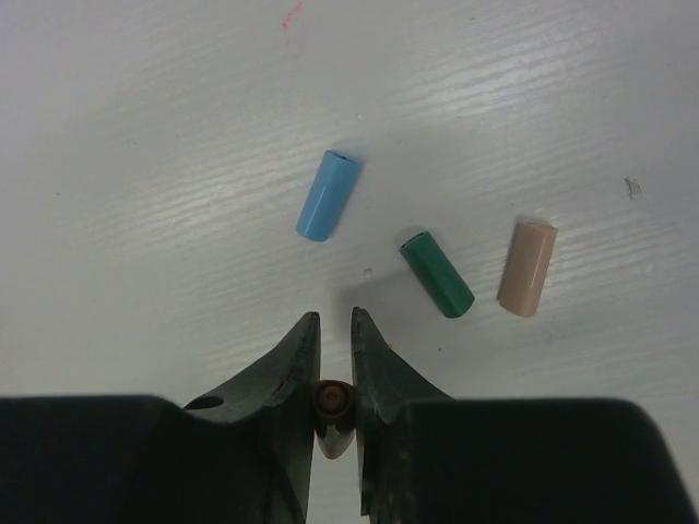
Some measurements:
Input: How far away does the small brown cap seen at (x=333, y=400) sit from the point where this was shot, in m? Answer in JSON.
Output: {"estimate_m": 0.110}
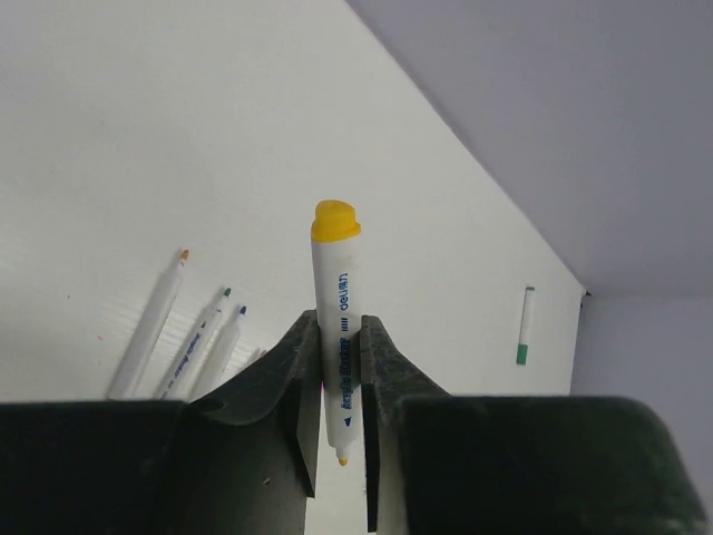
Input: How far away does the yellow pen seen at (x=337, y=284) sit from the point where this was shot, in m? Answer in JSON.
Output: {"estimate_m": 0.118}
